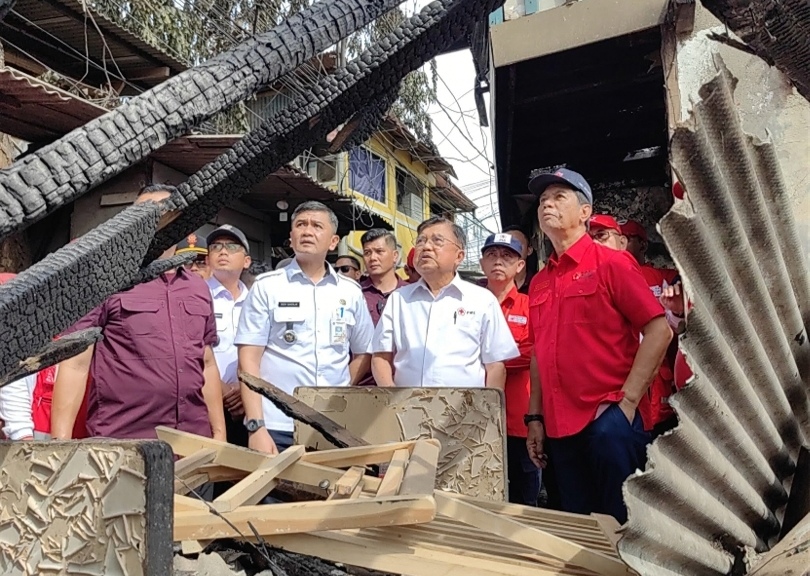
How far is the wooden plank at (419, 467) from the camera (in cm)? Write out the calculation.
Endpoints: (425, 439), (415, 496)
Physical size ≈ 14.9 cm
Size in pixels = √((425 − 415)² + (496 − 439)²) = 58 px
Focal length ≈ 670 px
Distance = focal length × physical size ÷ size in pixels = 670 × 14.9 ÷ 58 = 172.1 cm
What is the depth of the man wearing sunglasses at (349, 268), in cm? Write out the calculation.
Endpoints: (334, 262), (361, 275)
Physical size ≈ 27.3 cm
Size in pixels = √((361 − 334)² + (275 − 262)²) = 30 px
Distance = focal length × physical size ÷ size in pixels = 670 × 27.3 ÷ 30 = 609.7 cm
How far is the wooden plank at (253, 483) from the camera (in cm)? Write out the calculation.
Endpoints: (222, 512), (303, 446)
Physical size ≈ 27.1 cm
Size in pixels = √((303 − 222)² + (512 − 446)²) = 104 px
Distance = focal length × physical size ÷ size in pixels = 670 × 27.1 ÷ 104 = 174.6 cm
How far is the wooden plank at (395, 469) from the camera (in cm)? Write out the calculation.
Endpoints: (404, 448), (386, 496)
Physical size ≈ 13.0 cm
Size in pixels = √((404 − 386)² + (496 − 448)²) = 51 px
Distance = focal length × physical size ÷ size in pixels = 670 × 13.0 ÷ 51 = 170.8 cm
